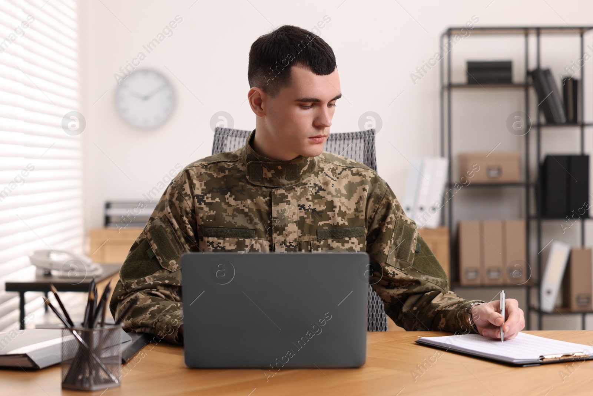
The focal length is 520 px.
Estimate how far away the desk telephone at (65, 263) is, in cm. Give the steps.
Opposite edges: (31, 262), (100, 265)
True size across the view ≈ 28.1 cm
Apparent size = √((100 − 31)² + (265 − 262)²) = 69 px
Distance from the camera = focal length × true size ÷ apparent size = 520 × 28.1 ÷ 69 = 211.8 cm
